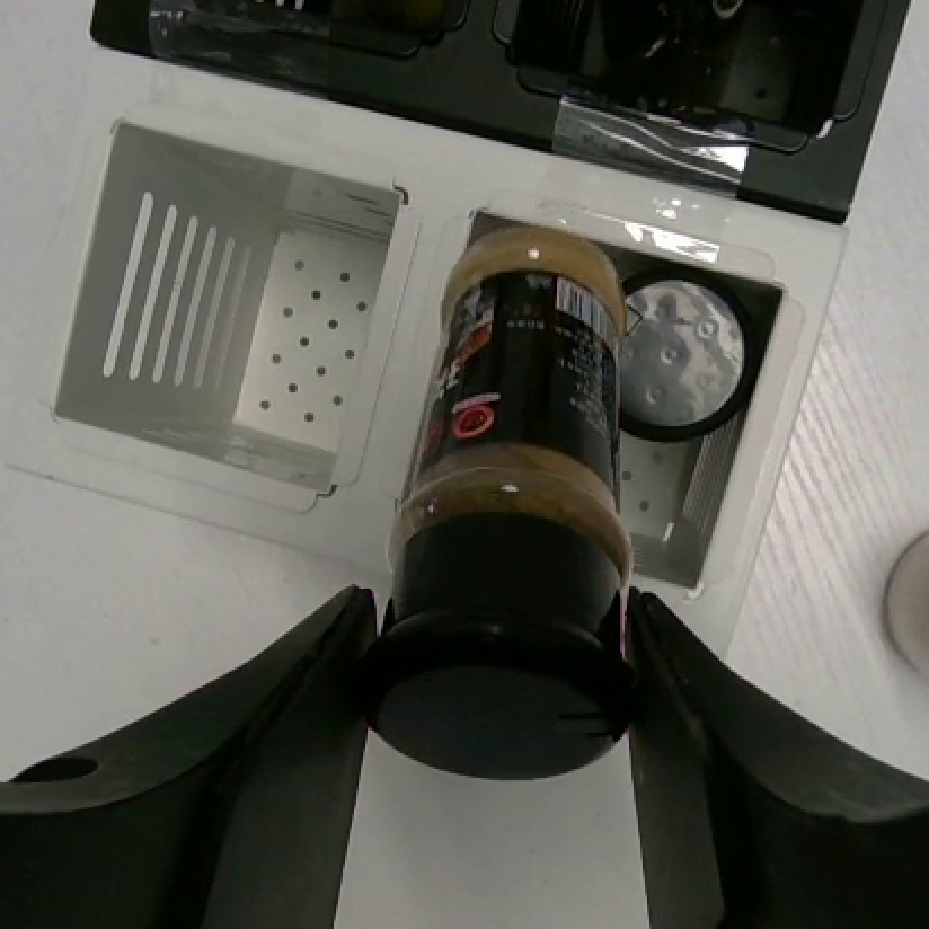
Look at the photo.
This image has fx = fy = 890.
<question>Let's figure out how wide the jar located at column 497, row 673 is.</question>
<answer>Around 3.5 cm, I'd say.</answer>
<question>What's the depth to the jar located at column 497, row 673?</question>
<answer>Looks like 12.0 cm.</answer>
